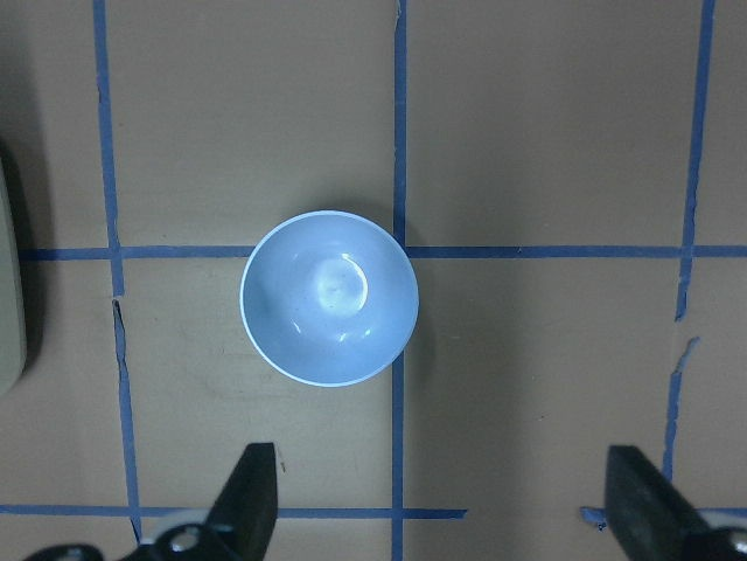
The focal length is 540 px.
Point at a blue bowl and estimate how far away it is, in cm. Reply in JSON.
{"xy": [328, 297], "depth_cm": 46.1}
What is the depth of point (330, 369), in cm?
43.3
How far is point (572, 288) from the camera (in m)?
0.460
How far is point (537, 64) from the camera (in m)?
0.432
